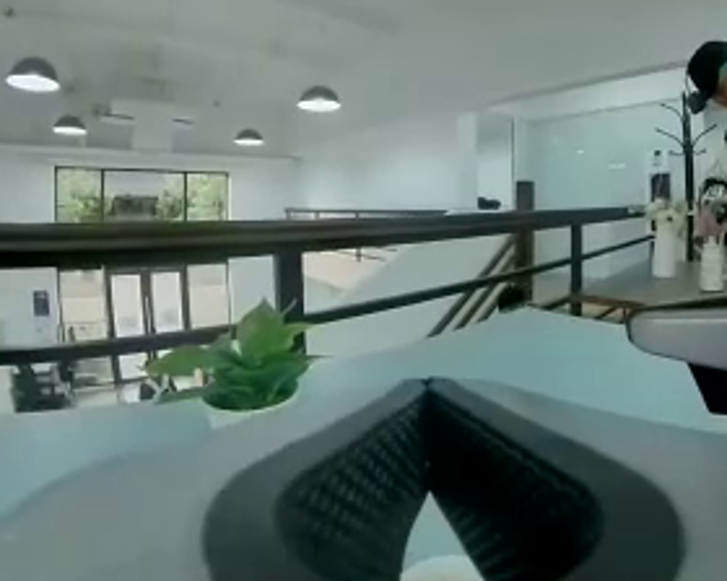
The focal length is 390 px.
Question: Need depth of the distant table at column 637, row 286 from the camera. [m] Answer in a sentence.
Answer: The distant table at column 637, row 286 is at a depth of 1.34 m.

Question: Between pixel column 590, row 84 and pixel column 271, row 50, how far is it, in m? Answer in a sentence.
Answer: Pixel column 590, row 84 lies at a distance from pixel column 271, row 50 of about 4.20 m.

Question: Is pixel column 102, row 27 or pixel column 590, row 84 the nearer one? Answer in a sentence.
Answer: Depth-wise, of pixel column 102, row 27 and pixel column 590, row 84, the nearer is pixel column 590, row 84.

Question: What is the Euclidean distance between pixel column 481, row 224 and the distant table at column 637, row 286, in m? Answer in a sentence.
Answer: The direct distance between pixel column 481, row 224 and the distant table at column 637, row 286 works out to 0.75 m.

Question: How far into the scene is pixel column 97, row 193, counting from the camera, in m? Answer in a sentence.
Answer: Pixel column 97, row 193 has a depth from the camera of 5.56 m.

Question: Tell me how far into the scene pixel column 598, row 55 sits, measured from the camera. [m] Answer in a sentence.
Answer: From the lens, pixel column 598, row 55 is about 2.59 m away.

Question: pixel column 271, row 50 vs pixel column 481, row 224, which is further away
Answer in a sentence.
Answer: Between pixel column 271, row 50 and pixel column 481, row 224, the one lying at greater depth is pixel column 271, row 50.

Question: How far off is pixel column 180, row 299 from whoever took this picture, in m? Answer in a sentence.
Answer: Measured from the camera, pixel column 180, row 299 is 7.57 m away.

